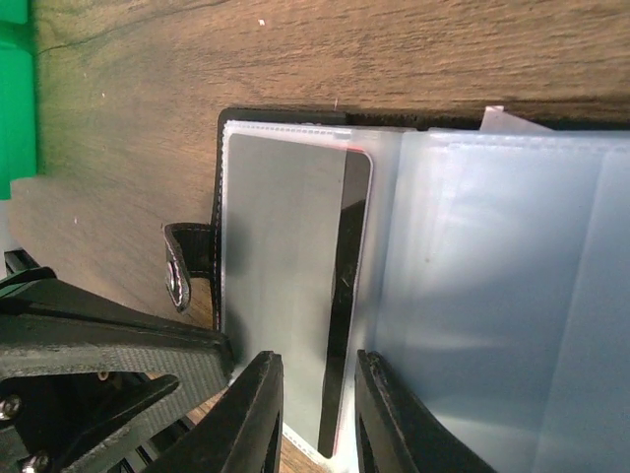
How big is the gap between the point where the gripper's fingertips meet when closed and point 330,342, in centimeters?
0.9

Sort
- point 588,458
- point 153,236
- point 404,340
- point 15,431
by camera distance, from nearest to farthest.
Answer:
point 588,458
point 404,340
point 15,431
point 153,236

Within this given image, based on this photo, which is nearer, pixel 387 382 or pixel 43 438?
pixel 387 382

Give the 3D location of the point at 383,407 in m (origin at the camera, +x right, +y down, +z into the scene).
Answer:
(0.013, 0.031, 0.068)

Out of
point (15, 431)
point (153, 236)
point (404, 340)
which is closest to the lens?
point (404, 340)

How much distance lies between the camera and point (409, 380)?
8.5 cm

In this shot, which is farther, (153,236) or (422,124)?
(153,236)

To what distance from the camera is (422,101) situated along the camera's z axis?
0.084 metres

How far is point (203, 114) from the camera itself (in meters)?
0.144

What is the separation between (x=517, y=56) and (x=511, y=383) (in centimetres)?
6.0

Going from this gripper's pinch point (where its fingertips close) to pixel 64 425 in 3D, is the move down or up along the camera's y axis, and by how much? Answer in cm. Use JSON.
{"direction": "down", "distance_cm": 3.0}

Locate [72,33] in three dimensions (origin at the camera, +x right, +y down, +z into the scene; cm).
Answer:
(-14.6, -12.3, 23.0)

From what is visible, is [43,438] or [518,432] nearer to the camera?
[518,432]

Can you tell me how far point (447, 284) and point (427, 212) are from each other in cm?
1.5

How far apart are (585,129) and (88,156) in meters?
0.258

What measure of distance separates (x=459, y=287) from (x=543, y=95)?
3.8 cm

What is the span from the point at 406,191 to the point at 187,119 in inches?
4.24

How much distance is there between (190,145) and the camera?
15.3cm

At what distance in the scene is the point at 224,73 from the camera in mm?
132

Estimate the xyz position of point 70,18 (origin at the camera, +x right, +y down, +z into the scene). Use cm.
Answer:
(-14.7, -13.2, 23.0)

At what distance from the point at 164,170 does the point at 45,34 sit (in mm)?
192

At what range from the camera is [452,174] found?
70 mm

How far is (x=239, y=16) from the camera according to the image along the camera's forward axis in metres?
0.123

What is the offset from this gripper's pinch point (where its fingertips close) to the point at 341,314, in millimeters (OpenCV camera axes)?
(5, -15, 2)

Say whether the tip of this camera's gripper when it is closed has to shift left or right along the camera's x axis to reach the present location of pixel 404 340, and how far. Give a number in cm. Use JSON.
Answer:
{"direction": "right", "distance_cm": 1.8}

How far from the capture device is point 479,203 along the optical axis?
6.8 cm

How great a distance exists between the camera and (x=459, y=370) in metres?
0.077
